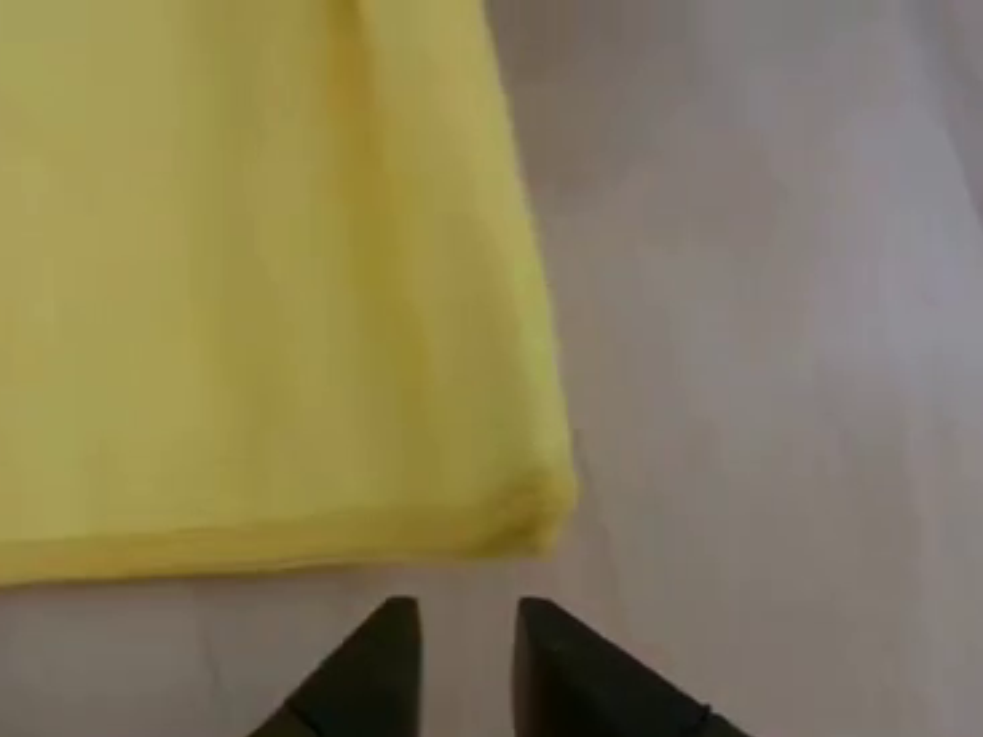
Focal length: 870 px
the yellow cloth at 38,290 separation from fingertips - 86 millimetres
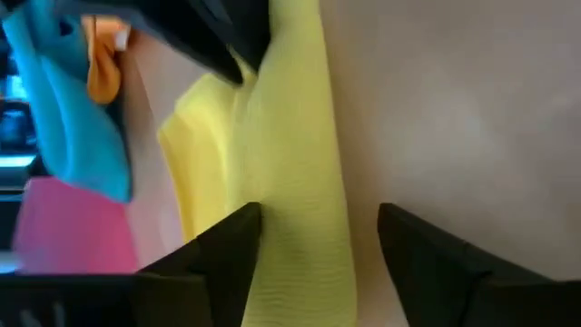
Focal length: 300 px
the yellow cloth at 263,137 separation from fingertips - 38 millimetres
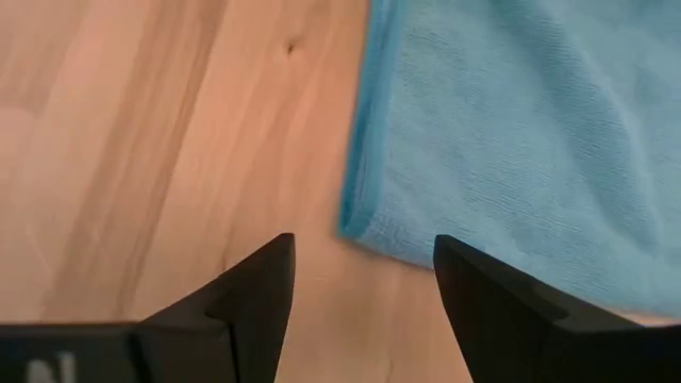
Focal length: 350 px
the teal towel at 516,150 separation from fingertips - 87 millimetres
